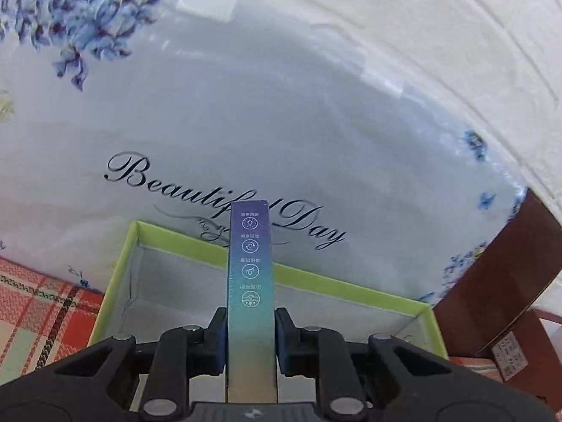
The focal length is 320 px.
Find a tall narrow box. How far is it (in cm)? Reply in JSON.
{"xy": [250, 282], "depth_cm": 13.6}
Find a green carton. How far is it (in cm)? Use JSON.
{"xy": [346, 288], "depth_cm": 25.0}
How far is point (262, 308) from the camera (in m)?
0.128
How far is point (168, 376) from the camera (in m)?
0.073
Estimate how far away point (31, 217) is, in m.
0.208
